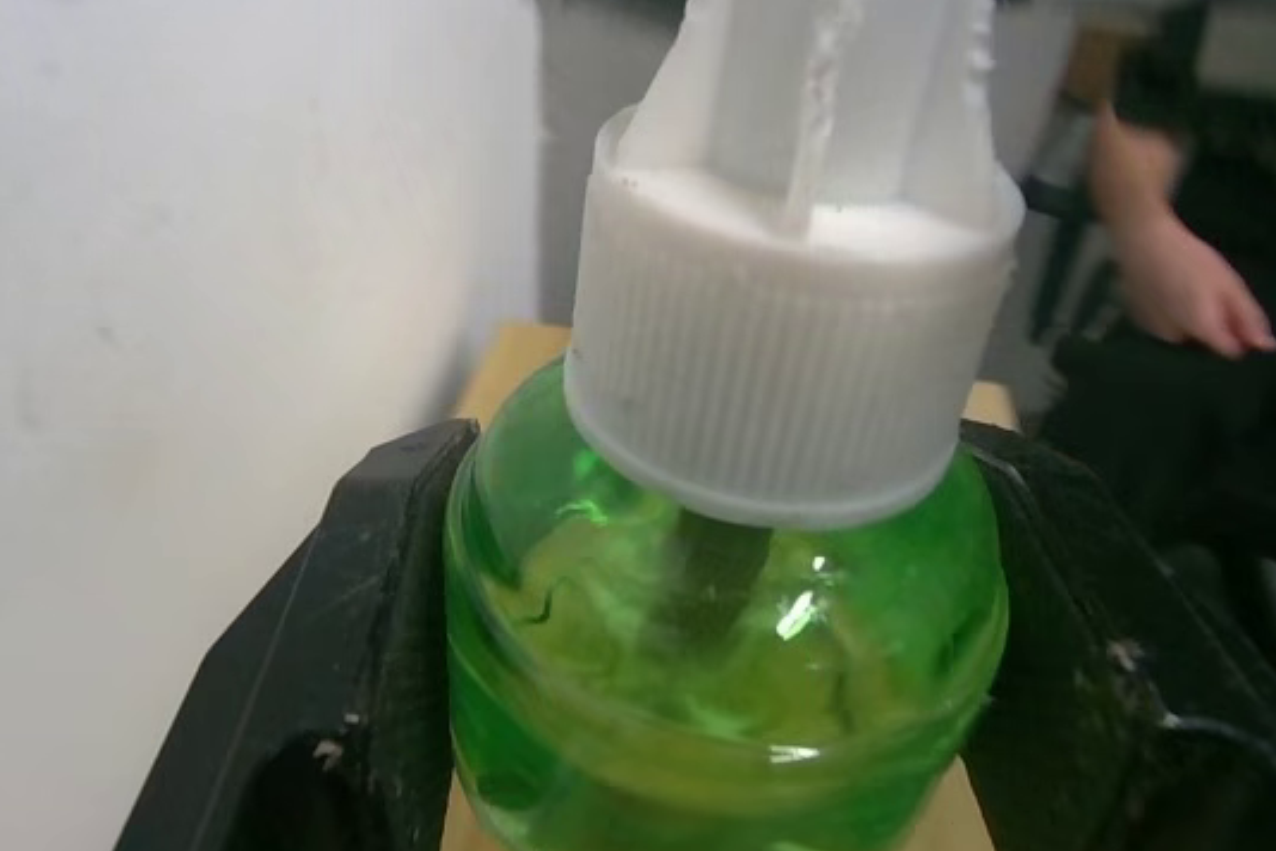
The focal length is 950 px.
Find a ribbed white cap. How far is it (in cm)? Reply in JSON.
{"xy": [804, 216], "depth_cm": 5.6}
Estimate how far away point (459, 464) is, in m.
0.08
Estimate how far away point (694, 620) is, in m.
0.06
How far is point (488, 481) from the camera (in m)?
0.07
